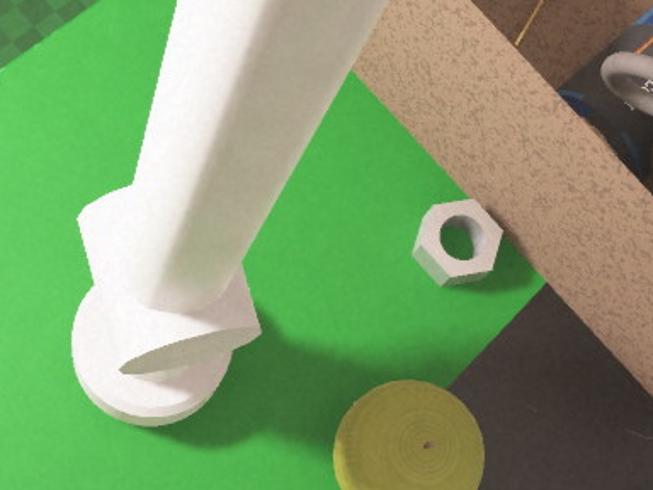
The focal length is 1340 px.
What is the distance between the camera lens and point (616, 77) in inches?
24.18

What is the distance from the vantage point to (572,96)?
0.667 metres

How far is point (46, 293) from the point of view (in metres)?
0.652

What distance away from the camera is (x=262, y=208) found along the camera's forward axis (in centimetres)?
38.6

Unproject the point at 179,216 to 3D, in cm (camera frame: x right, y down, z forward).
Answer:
(-4.2, -0.8, 38.7)

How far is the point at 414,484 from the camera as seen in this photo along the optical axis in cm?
59.4

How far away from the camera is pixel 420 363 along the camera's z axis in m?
0.676

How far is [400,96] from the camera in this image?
690 millimetres

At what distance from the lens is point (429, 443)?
58.7 cm

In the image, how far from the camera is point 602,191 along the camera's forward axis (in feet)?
1.960
